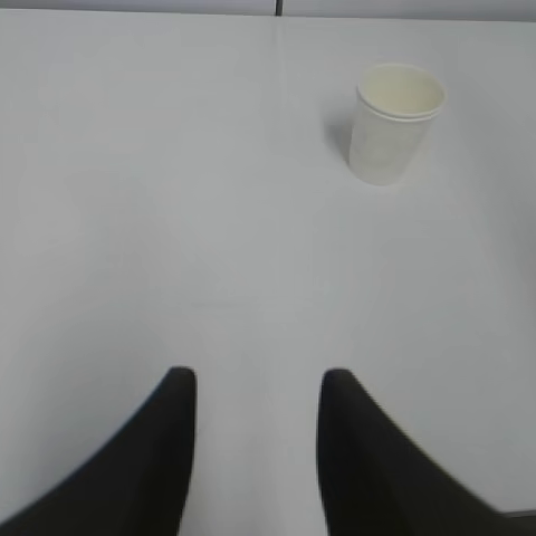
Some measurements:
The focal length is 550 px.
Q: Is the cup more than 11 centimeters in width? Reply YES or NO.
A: NO
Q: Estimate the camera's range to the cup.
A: approx. 48.4 centimeters
